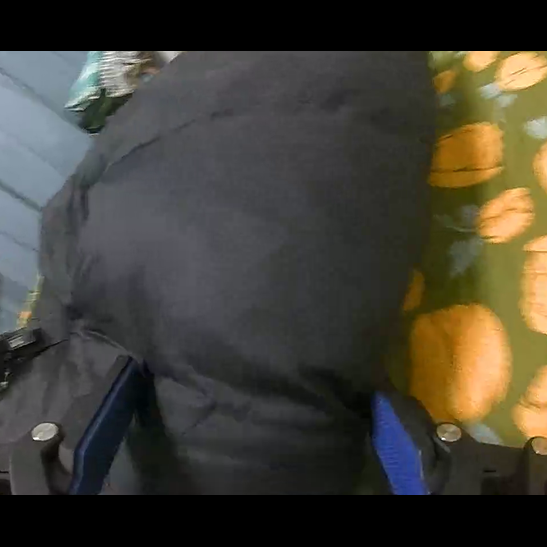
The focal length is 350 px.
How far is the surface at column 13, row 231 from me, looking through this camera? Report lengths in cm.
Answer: 143.3
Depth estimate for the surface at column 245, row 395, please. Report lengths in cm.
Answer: 9.6
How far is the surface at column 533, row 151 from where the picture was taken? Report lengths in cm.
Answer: 14.6
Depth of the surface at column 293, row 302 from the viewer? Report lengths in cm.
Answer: 9.7
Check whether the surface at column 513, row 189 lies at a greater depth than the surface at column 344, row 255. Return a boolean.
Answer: True
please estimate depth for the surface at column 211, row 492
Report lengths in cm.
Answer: 8.9
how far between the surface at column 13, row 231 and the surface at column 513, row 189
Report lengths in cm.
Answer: 193.4
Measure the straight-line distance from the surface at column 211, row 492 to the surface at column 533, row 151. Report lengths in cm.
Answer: 21.5
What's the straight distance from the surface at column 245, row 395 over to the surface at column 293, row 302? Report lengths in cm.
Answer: 3.0
